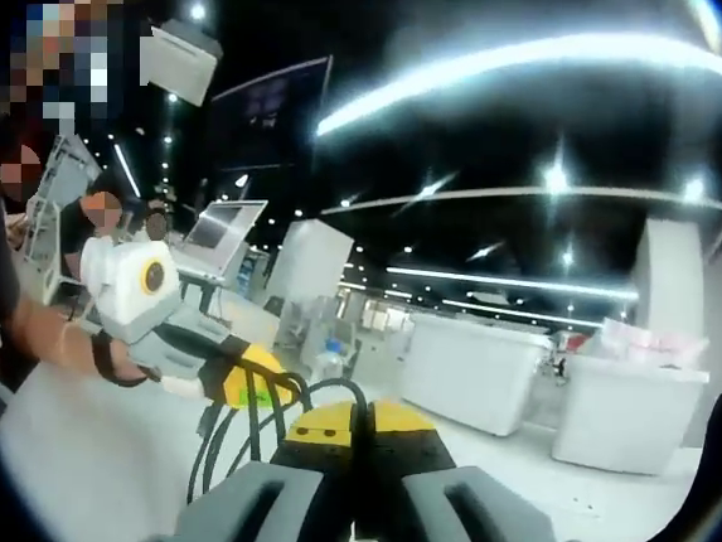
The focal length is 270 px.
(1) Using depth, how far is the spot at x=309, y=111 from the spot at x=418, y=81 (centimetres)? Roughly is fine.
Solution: Around 145 cm
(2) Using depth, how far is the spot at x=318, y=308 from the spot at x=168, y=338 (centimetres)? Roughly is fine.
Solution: Around 415 cm
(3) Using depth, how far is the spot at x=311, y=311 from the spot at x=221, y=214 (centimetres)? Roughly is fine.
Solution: Around 362 cm
